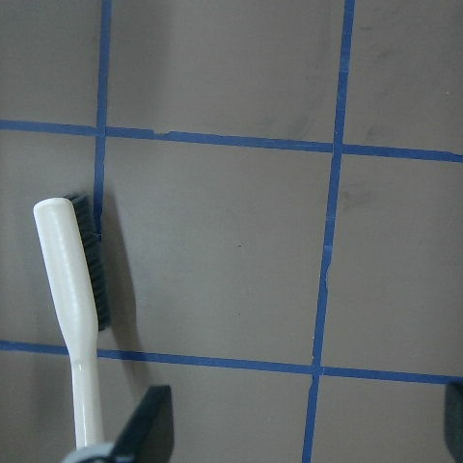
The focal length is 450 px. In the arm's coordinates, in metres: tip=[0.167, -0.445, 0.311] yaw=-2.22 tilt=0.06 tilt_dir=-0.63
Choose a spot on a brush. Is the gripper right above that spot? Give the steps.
Brush: at (64, 221)
Going straight down, the gripper lands at: (287, 273)
Offset right in the picture ~ -0.207 m
Offset up in the picture ~ 0.061 m
Picture right, in the arm's axes = (cos(yaw), sin(yaw)) = (cos(-2.22), sin(-2.22)) = (-0.605, -0.797)
Picture up, in the arm's axes = (-sin(yaw), cos(yaw)) = (0.797, -0.605)
Move = offset right * picture right + offset up * picture up = -0.207 * (-0.605, -0.797) + 0.061 * (0.797, -0.605) = (0.174, 0.128) m
Target = tip + move = (0.167, -0.445) + (0.174, 0.128) = (0.341, -0.317) m
Distance to move = sqrt(0.174**2 + 0.128**2) = 0.216 m
Lined up (within 0.02 m)? 0.216 >= 0.02, so no
